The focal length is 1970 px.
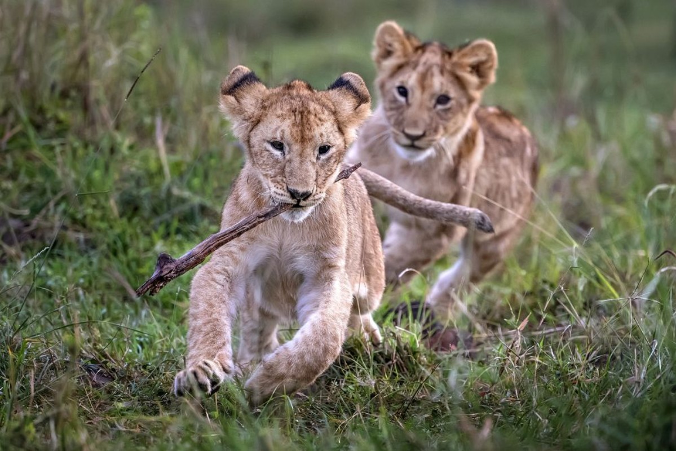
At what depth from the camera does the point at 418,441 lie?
5965 millimetres

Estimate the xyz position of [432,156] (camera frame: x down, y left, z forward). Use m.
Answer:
(-0.43, -0.59, 12.31)

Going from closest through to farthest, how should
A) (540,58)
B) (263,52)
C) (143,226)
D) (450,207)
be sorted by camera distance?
(450,207) < (143,226) < (263,52) < (540,58)

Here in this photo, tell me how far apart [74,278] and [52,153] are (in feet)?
7.09

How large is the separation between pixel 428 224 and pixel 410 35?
1455mm

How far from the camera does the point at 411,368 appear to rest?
27.5 ft

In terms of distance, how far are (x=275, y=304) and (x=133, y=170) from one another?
13.0 feet

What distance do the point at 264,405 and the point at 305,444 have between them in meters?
0.78

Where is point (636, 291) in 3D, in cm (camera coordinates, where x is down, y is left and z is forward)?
(29, -132, 871)

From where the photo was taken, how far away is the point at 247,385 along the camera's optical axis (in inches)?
279

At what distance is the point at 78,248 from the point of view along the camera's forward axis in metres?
10.9

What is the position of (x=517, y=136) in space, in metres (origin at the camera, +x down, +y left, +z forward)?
(-0.63, -1.26, 13.79)

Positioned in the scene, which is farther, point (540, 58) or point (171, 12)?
point (540, 58)

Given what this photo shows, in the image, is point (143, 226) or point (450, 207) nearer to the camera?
point (450, 207)

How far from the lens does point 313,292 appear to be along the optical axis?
7.86 metres

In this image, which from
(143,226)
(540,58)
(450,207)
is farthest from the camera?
(540,58)

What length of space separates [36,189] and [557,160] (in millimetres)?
6614

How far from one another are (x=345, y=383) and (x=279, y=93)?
3.97ft

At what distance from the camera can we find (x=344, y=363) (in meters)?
8.27

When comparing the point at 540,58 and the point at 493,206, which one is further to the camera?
the point at 540,58

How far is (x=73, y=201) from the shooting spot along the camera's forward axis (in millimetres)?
10047

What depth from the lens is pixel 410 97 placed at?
12.0 meters

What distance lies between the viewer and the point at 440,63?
12375mm
